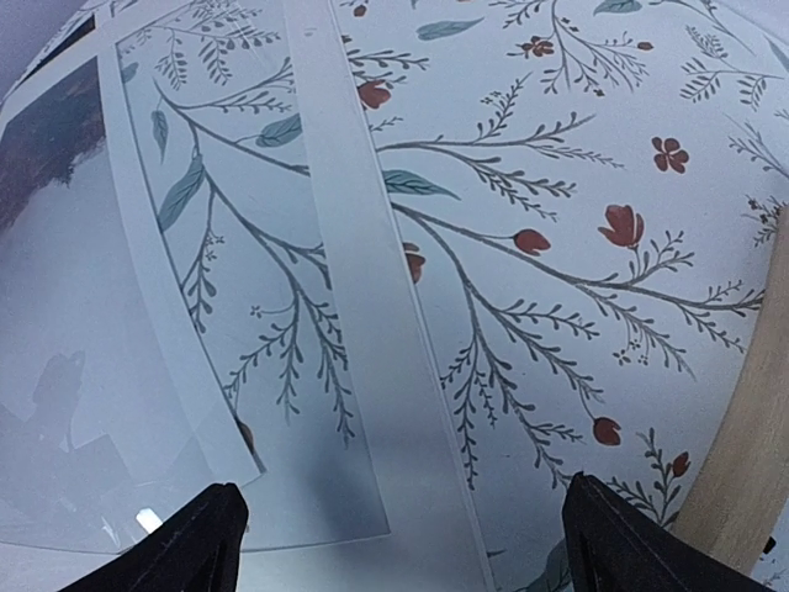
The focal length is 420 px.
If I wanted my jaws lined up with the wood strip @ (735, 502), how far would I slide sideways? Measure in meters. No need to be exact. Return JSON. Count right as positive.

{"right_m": 0.10}

